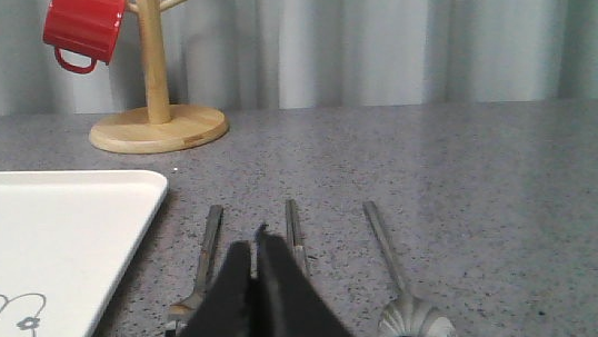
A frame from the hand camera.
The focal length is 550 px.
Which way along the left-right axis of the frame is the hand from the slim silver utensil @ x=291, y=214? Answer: left
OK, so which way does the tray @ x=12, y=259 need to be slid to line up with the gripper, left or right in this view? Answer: right
